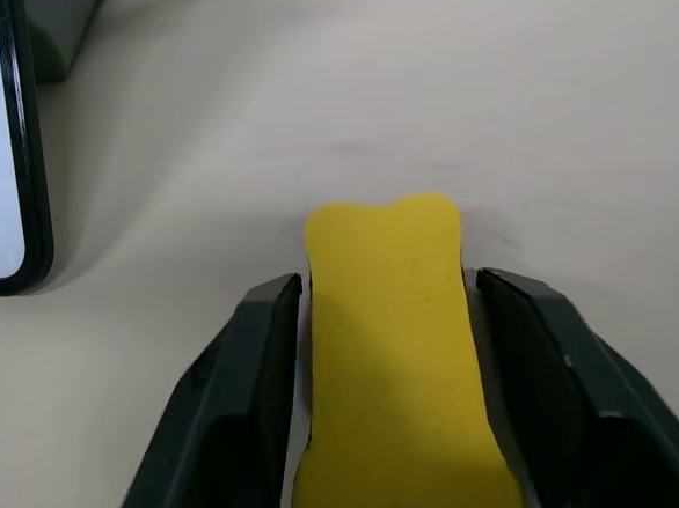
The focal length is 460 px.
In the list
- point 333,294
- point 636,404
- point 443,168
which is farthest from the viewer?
point 443,168

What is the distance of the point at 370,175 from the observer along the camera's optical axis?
0.425 feet

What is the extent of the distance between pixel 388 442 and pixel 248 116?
10.4 centimetres

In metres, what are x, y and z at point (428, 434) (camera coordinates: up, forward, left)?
(-0.030, 0.077, -0.015)

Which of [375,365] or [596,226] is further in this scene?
[596,226]

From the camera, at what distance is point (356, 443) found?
0.252ft

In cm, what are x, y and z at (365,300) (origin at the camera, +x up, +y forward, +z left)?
(-0.9, 9.0, -0.5)

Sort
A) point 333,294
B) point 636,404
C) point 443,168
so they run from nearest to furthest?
1. point 636,404
2. point 333,294
3. point 443,168

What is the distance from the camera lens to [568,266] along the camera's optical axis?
112 millimetres

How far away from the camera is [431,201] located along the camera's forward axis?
0.101 m

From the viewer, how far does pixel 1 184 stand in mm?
111

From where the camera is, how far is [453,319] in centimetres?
8.7

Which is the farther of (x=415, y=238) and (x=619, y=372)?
(x=415, y=238)

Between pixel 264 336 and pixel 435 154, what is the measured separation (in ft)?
0.267

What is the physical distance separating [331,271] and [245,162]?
56 millimetres

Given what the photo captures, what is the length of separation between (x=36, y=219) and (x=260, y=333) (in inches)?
3.00

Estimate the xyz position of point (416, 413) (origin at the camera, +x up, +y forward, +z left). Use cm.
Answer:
(-2.7, 7.8, -1.3)

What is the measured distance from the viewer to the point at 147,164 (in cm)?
13.3

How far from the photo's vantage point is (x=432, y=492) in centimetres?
7.2

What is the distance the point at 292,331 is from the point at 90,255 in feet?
0.215

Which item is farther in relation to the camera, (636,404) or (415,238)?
(415,238)

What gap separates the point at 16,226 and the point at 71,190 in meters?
0.023

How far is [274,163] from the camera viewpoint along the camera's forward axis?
13.3cm
